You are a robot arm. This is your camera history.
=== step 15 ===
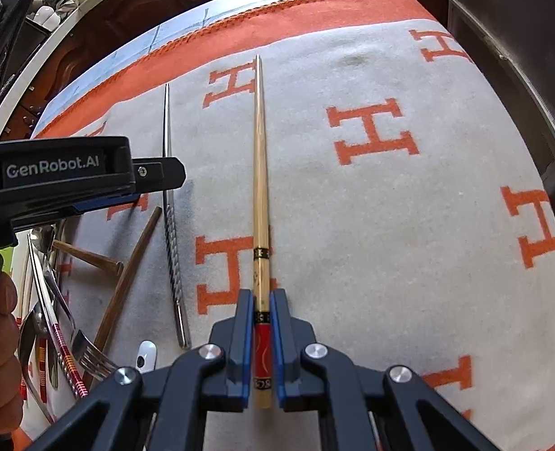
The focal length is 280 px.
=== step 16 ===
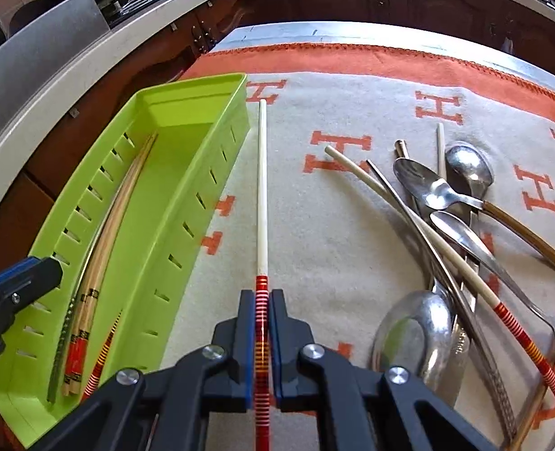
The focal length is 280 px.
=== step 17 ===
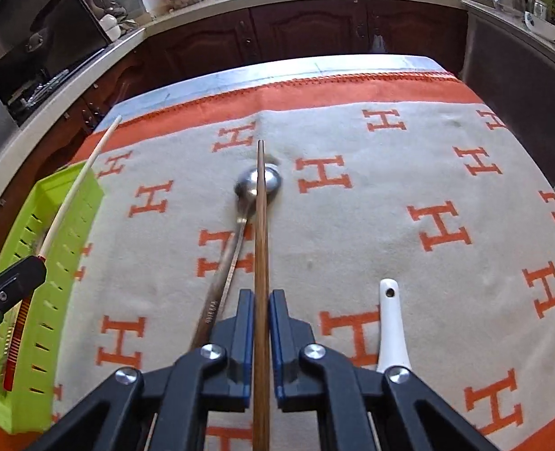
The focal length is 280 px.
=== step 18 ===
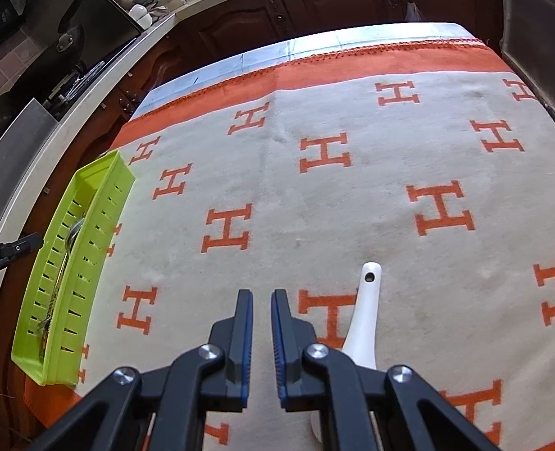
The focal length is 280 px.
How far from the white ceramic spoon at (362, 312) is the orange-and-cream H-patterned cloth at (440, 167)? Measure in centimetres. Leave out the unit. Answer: 13.5
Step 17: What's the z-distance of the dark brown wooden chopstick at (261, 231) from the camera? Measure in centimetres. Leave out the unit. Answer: 14.7
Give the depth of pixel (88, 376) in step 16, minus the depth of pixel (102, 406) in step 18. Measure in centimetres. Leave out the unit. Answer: 7.8
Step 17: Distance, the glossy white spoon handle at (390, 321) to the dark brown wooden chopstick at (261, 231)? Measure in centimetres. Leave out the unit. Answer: 9.7
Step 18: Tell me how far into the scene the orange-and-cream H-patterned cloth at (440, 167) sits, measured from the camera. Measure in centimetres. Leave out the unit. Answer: 19.4
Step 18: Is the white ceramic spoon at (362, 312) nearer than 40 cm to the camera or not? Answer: Yes
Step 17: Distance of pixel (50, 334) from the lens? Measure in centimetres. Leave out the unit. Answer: 16.6
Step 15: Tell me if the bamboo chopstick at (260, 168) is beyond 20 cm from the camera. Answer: No
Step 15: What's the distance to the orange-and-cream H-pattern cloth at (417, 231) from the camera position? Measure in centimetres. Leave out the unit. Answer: 12.0
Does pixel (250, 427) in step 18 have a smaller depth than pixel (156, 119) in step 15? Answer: Yes
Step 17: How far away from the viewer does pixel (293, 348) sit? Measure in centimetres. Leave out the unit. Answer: 8.4
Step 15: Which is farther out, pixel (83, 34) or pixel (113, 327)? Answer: pixel (83, 34)
